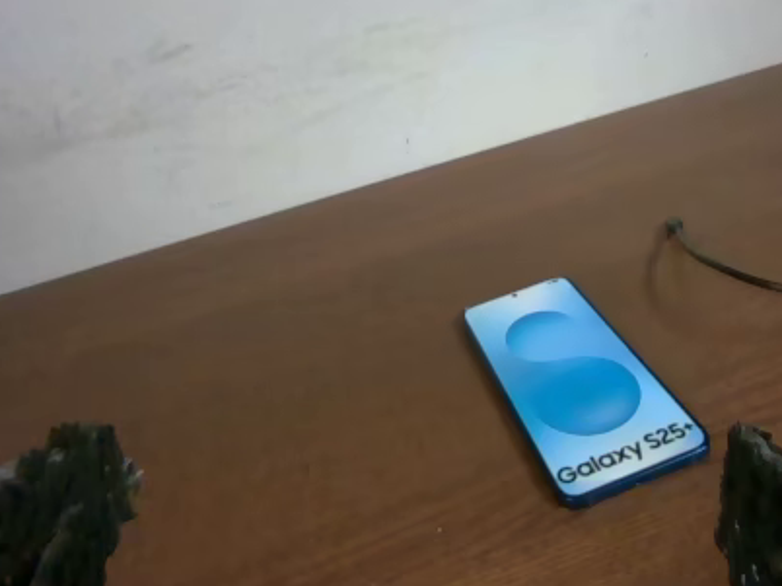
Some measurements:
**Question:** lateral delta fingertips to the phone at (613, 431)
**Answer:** Right: 86 mm

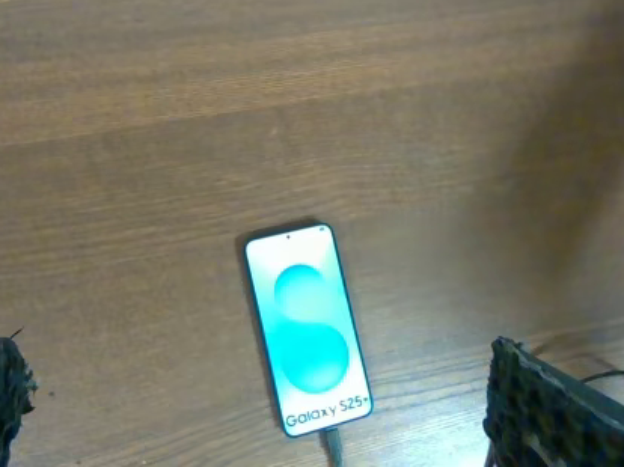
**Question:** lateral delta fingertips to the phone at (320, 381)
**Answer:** Right: 43 mm

